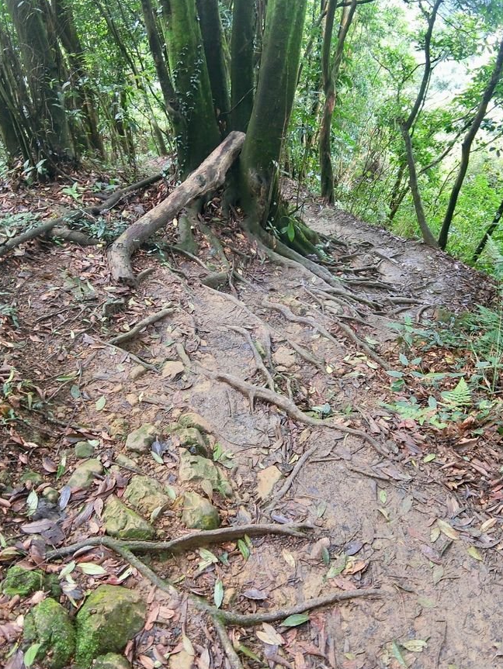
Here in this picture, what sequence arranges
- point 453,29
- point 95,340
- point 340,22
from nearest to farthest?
1. point 95,340
2. point 453,29
3. point 340,22

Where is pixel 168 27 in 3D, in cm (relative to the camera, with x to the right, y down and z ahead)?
(-105, -386, 565)

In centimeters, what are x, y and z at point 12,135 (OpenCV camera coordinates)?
(-354, -295, 673)

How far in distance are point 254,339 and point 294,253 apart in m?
2.30

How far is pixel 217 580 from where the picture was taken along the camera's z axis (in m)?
2.69

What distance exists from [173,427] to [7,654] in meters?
1.74

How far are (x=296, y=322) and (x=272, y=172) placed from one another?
236cm

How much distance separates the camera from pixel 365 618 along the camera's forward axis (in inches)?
104

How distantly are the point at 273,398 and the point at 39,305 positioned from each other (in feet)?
8.18

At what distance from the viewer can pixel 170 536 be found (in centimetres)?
281

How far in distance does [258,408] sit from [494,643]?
2208 mm

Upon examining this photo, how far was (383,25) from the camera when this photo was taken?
510 inches

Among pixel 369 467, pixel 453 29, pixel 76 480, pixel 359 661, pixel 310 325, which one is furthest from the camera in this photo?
pixel 453 29

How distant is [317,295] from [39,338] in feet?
10.6

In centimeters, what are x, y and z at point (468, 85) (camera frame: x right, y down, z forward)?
(477, -548, 986)

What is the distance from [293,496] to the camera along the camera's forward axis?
3345 millimetres

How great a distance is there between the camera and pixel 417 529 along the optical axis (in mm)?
3147

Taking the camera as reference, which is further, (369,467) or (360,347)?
(360,347)

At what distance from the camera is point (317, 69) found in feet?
33.7

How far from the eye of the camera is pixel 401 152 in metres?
12.3

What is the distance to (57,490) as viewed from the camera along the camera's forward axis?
9.60 feet

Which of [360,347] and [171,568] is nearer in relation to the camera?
[171,568]

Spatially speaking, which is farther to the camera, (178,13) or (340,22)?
(340,22)
